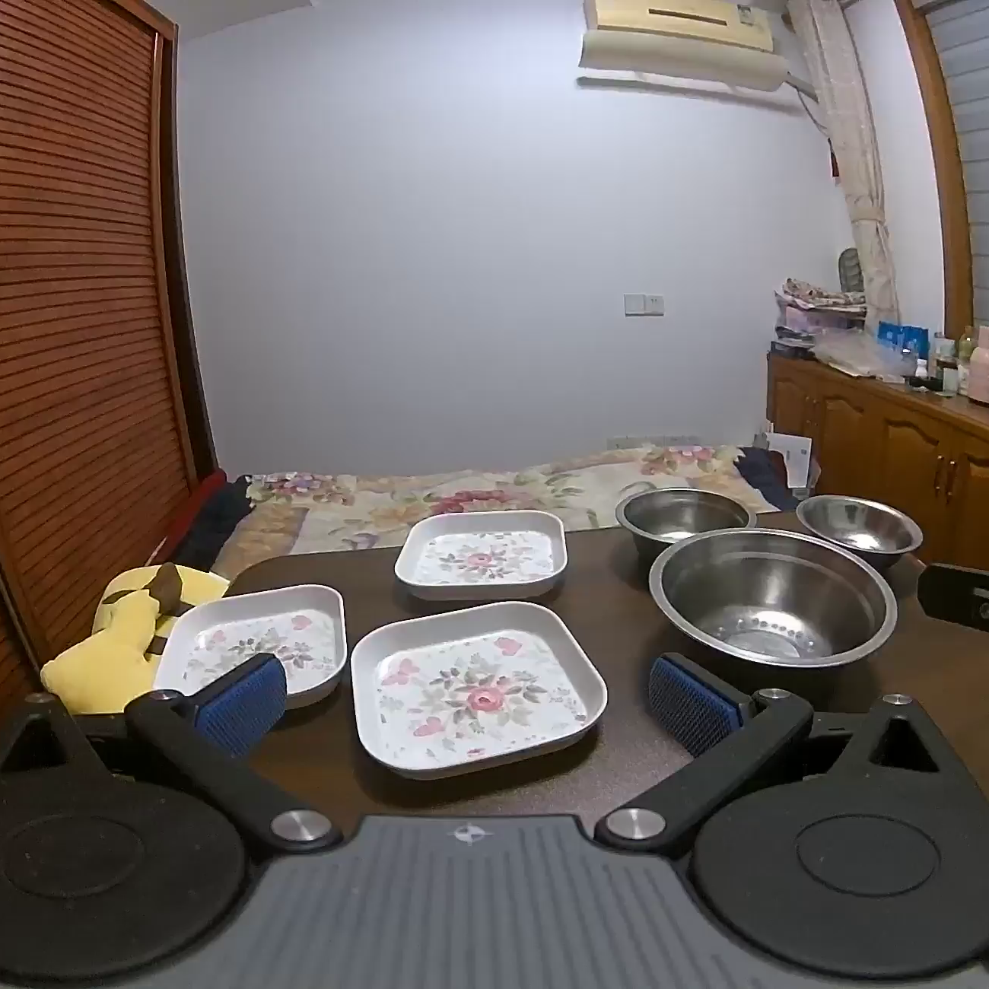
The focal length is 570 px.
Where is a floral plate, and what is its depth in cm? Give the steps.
Position in the image: (474, 688)
Edges: (355, 712), (593, 665)
Apparent size = sqrt((593 - 355)**2 + (712 - 665)**2) = 243 px
Physical size ~ 15.6 cm
Distance = focal length * physical size / apparent size = 570 * 15.6 / 243 = 36.6 cm
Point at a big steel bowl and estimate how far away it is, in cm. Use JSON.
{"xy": [761, 596], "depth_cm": 40.1}
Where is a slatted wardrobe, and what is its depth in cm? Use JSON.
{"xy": [34, 434], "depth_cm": 72.0}
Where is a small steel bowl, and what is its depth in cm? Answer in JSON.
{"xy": [871, 530], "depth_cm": 47.0}
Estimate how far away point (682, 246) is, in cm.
202.0
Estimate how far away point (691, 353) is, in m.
2.198
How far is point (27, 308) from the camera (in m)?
0.667
